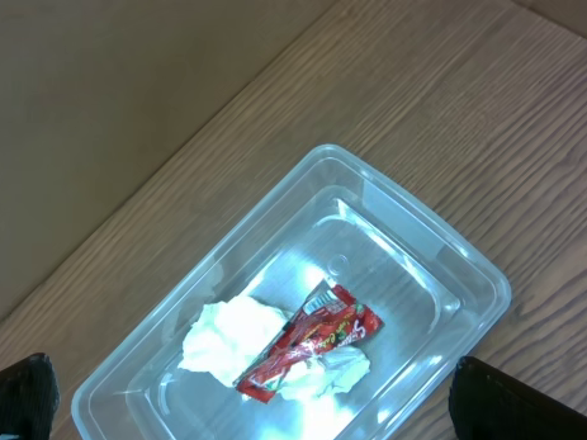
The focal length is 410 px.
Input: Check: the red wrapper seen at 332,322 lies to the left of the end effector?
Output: No.
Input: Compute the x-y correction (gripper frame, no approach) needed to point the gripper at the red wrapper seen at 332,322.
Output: 7.0 centimetres to the right, 15.6 centimetres down.
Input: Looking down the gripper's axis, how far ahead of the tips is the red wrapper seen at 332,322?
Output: 22.3 centimetres.
